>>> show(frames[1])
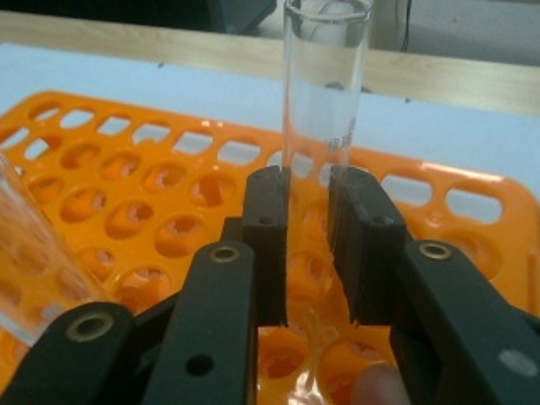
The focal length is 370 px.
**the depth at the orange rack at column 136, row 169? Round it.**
Around 15cm.

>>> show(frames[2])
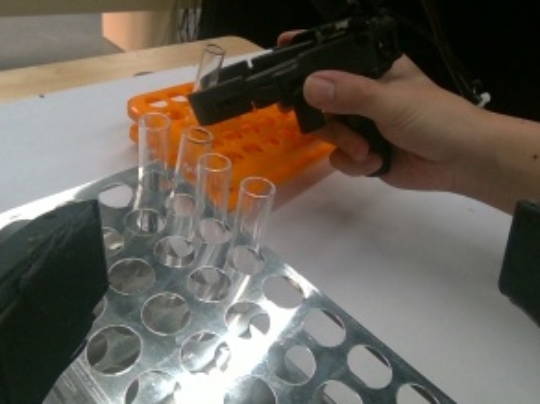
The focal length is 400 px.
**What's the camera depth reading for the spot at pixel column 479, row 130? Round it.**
Around 26cm.

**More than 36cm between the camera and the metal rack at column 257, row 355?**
No.

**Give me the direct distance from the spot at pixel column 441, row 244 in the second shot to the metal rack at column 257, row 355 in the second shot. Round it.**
Around 26cm.

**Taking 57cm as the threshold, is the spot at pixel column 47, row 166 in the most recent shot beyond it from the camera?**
No.

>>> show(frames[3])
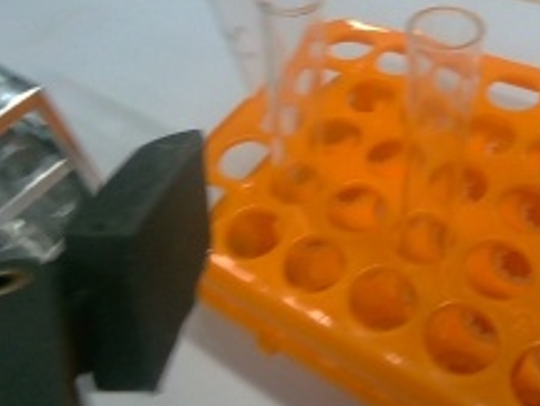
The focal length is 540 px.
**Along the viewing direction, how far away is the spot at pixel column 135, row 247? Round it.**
Around 7cm.

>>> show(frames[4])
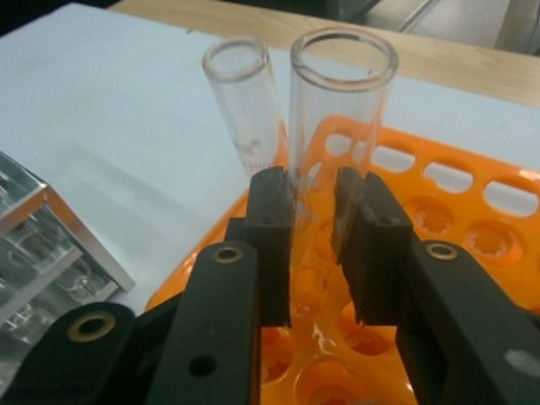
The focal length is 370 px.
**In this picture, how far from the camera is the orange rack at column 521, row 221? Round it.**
Around 12cm.

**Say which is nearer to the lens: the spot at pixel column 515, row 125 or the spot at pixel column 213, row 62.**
The spot at pixel column 213, row 62.

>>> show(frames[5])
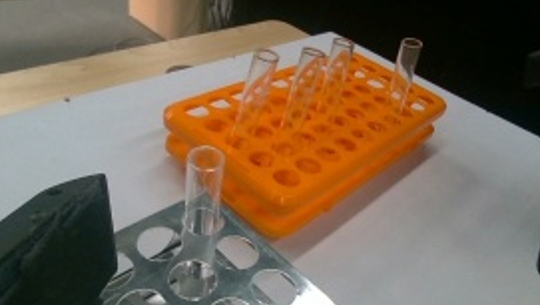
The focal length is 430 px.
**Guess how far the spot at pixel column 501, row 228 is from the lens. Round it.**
Around 35cm.

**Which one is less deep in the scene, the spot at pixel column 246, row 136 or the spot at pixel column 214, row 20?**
The spot at pixel column 246, row 136.

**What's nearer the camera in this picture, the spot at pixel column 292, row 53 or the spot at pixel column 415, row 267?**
The spot at pixel column 415, row 267.

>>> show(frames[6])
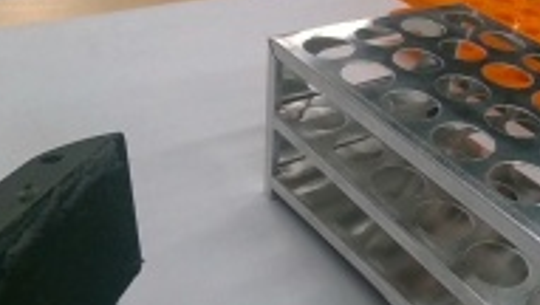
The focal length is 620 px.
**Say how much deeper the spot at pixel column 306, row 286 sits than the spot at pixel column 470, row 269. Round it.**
Around 5cm.

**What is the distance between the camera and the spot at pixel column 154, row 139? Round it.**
Around 30cm.

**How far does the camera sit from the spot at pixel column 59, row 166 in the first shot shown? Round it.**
Around 16cm.

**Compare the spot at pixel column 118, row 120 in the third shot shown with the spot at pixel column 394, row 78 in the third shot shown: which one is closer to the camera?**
The spot at pixel column 394, row 78 in the third shot shown.

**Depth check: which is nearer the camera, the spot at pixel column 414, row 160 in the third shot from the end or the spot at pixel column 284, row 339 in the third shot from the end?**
The spot at pixel column 284, row 339 in the third shot from the end.

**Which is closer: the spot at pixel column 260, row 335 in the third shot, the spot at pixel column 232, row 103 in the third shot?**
The spot at pixel column 260, row 335 in the third shot.

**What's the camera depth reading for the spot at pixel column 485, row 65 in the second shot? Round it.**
Around 101cm.

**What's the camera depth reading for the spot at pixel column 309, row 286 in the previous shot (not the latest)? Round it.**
Around 18cm.

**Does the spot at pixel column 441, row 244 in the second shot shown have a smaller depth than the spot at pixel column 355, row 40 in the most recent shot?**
No.

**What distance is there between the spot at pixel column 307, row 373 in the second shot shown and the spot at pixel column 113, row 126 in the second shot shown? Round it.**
Around 31cm.

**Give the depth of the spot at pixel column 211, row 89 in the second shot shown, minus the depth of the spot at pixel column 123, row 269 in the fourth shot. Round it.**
7cm.

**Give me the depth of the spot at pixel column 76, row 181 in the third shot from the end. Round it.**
Around 24cm.

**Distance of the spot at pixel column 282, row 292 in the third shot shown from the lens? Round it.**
Around 15cm.

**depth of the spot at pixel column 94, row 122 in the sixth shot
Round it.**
Around 31cm.

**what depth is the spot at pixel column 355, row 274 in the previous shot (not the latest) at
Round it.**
Around 28cm.

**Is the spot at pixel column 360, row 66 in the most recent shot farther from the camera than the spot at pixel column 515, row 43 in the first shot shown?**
No.

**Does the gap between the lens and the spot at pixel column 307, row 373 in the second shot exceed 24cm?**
No.

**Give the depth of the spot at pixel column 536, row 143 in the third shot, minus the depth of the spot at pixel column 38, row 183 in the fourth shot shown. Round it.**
3cm.

